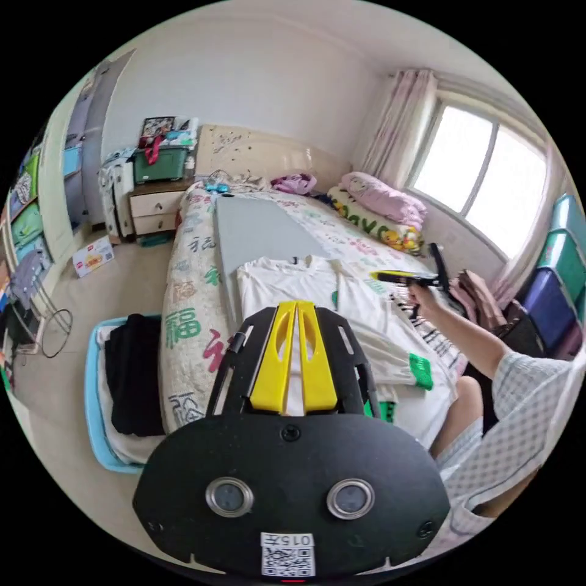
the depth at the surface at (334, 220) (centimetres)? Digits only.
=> 119.4
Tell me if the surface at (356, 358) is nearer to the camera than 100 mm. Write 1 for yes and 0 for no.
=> 1
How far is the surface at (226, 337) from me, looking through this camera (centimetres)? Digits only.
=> 33.1
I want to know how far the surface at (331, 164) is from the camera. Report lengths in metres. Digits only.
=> 1.742
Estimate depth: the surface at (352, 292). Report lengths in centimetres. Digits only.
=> 51.8
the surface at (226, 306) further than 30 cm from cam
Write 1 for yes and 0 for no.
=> 1
